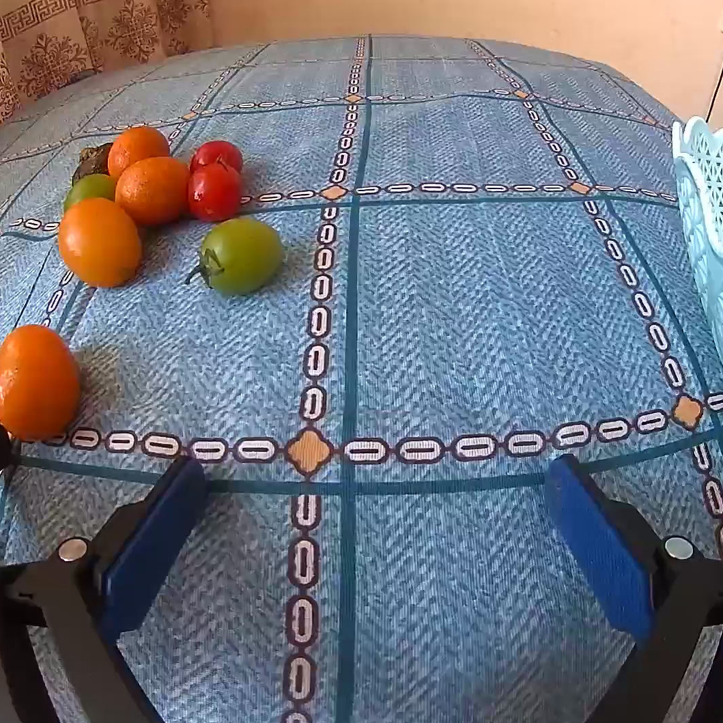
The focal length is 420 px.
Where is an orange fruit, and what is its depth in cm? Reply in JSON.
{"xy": [35, 378], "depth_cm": 10.3}
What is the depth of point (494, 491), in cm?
10.8
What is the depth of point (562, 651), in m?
0.08
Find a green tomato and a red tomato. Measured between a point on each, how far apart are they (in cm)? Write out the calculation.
Green tomato: pixel (240, 252), depth ≈ 13.9 cm
Red tomato: pixel (214, 184), depth ≈ 17.0 cm
Difference in the image plane ≈ 4.7 cm
Depth difference = 17.0 - 13.9 = 3.1 cm
Distance = √(difference in the image plane² + depth difference²) = √(4.7² + 3.1²) = 5.6 cm
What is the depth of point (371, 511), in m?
0.11
